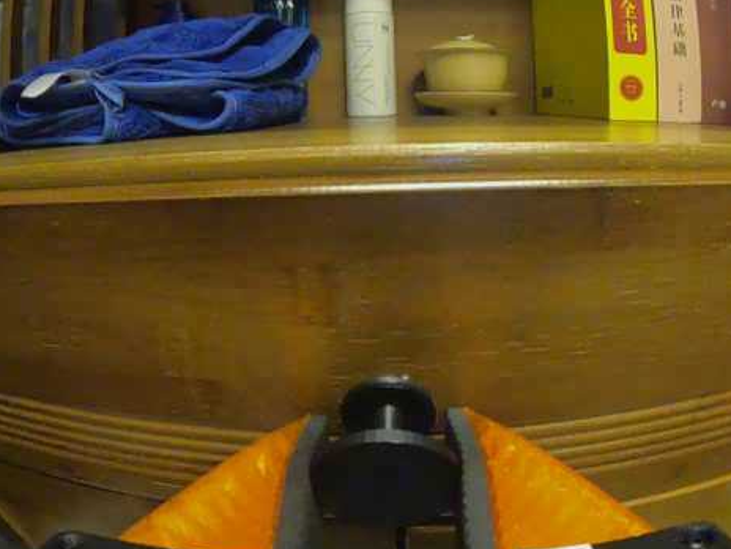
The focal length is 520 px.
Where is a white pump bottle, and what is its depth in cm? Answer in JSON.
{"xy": [369, 5], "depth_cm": 42.6}
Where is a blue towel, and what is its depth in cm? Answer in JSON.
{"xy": [202, 76], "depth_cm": 24.7}
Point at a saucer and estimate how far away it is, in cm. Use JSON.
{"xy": [454, 100], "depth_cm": 42.0}
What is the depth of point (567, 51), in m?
0.390
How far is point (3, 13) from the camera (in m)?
0.270
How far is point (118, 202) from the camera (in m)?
0.126
